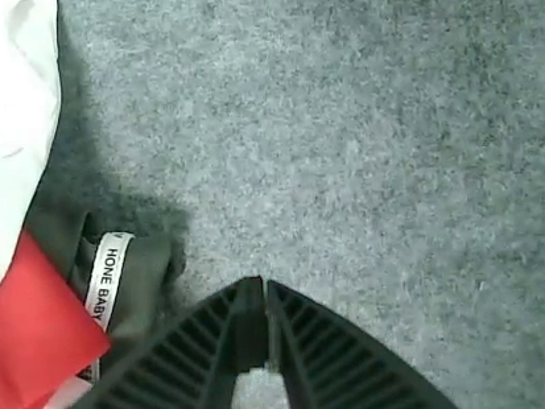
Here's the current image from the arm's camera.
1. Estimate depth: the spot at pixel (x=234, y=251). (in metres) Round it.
0.23 m from the camera.
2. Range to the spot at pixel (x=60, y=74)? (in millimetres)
I'd say 211 mm.
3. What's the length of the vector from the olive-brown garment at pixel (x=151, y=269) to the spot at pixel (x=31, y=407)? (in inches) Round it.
About 2 in, straight-line.
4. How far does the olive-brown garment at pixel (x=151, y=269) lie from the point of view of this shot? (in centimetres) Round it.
I'd say 21 cm.
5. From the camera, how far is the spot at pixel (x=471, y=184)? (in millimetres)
220 mm from the camera.
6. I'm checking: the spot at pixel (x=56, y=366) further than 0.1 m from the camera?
Yes.
